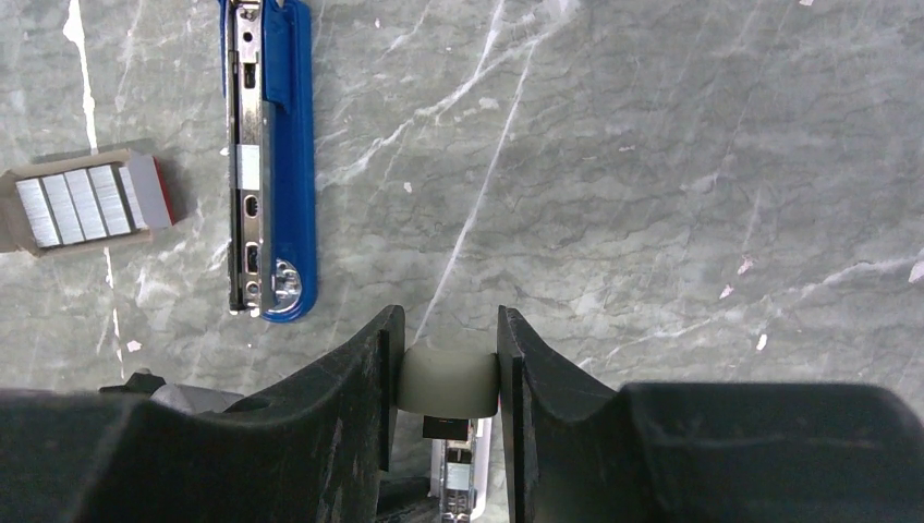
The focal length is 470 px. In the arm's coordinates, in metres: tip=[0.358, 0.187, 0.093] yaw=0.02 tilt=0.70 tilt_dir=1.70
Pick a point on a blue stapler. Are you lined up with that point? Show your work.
Blue stapler: at (264, 24)
Going straight down, the gripper lands at: (476, 266)
Offset right in the image: about -0.085 m
Offset up in the image: about 0.106 m
Image right, in the arm's axes = (cos(yaw), sin(yaw)) = (cos(0.02), sin(0.02)) = (1.000, 0.020)
Image up, in the arm's axes = (-sin(yaw), cos(yaw)) = (-0.020, 1.000)
Move = offset right * image right + offset up * image up = -0.085 * (1.000, 0.020) + 0.106 * (-0.020, 1.000) = (-0.087, 0.104) m
New position = tip + move = (0.358, 0.187) + (-0.087, 0.104) = (0.271, 0.291) m
Distance to move = sqrt((-0.087)^2 + 0.104^2) = 0.136 m
Lined up (within 0.02 m)? 0.136 >= 0.02, so no
